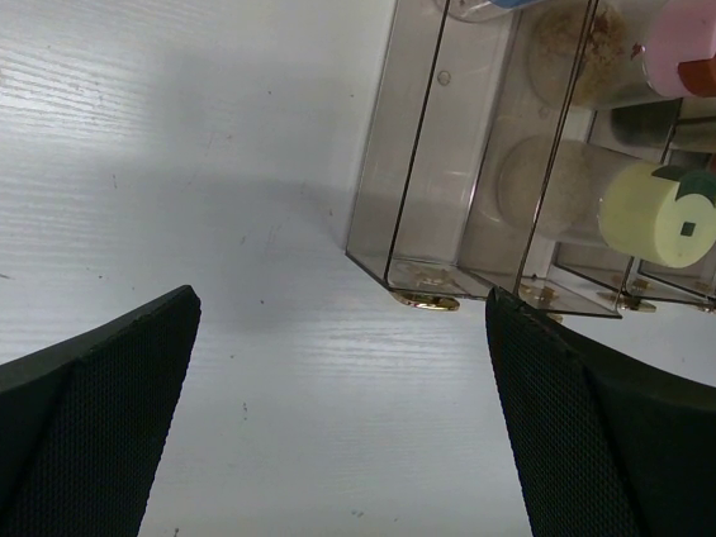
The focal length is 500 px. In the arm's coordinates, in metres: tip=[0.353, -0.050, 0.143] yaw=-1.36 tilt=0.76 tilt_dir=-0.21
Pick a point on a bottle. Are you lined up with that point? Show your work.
Bottle: at (681, 46)
Where the gripper would land if it went straight down: (258, 221)
Error right in the image: about 0.171 m
Error up in the image: about 0.088 m
Image right, in the arm's axes = (cos(yaw), sin(yaw)) = (cos(-1.36), sin(-1.36)) = (0.209, -0.978)
Image up, in the arm's axes = (-sin(yaw), cos(yaw)) = (0.978, 0.209)
Move = error right * image right + error up * image up = 0.171 * (0.209, -0.978) + 0.088 * (0.978, 0.209) = (0.122, -0.149) m
Goal = tip + move = (0.353, -0.050) + (0.122, -0.149) = (0.475, -0.199) m
Distance to move = sqrt(0.122^2 + (-0.149)^2) = 0.193 m
Lined up (within 0.02 m)? 0.193 >= 0.02, so no
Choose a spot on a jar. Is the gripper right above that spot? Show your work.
Jar: at (655, 213)
Where the gripper would land if it went straight down: (258, 221)
Error right in the image: about 0.158 m
Error up in the image: about 0.014 m
Image right, in the arm's axes = (cos(yaw), sin(yaw)) = (cos(-1.36), sin(-1.36)) = (0.209, -0.978)
Image up, in the arm's axes = (-sin(yaw), cos(yaw)) = (0.978, 0.209)
Move = error right * image right + error up * image up = 0.158 * (0.209, -0.978) + 0.014 * (0.978, 0.209) = (0.047, -0.152) m
Goal = tip + move = (0.353, -0.050) + (0.047, -0.152) = (0.400, -0.202) m
Distance to move = sqrt(0.047^2 + (-0.152)^2) = 0.159 m
Lined up (within 0.02 m)? 0.159 >= 0.02, so no
